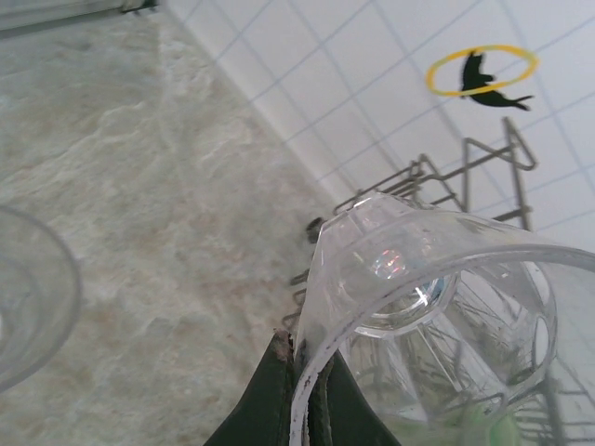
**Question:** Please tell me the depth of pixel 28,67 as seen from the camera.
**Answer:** 11.5 inches

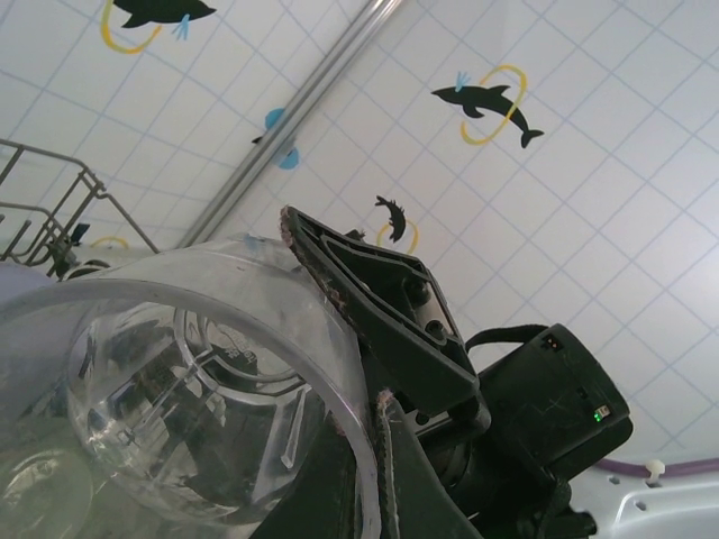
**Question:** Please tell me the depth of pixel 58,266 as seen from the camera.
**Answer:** 18.0 inches

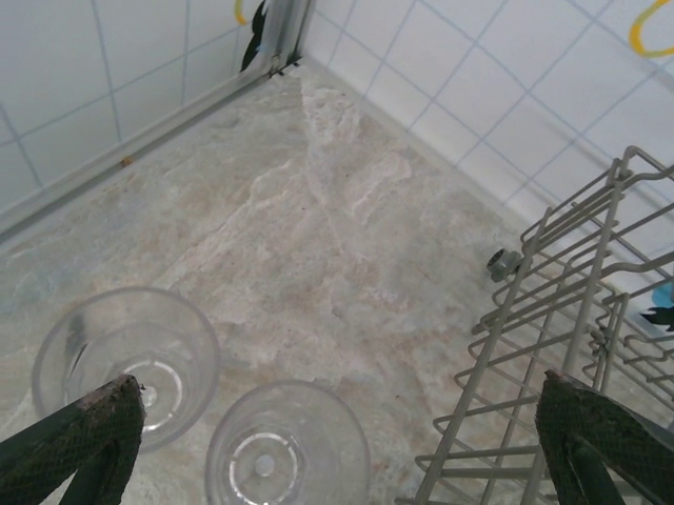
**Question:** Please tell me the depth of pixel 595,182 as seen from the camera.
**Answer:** 17.0 inches

